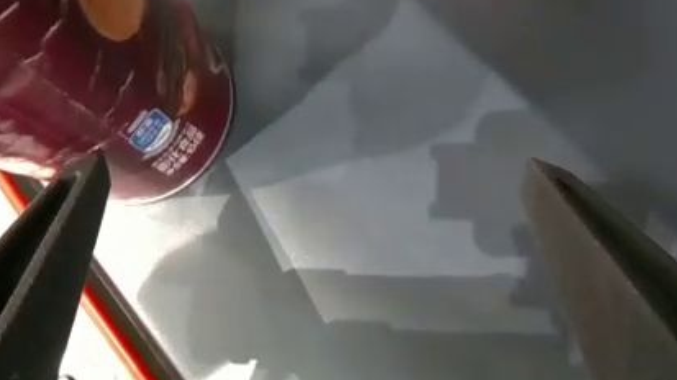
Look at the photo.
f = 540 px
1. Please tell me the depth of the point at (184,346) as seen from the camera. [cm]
19
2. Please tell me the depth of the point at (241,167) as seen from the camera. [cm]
20
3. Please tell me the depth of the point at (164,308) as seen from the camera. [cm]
19
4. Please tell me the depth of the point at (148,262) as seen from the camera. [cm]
19
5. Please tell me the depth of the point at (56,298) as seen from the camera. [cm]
9
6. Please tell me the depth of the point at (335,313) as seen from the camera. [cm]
19
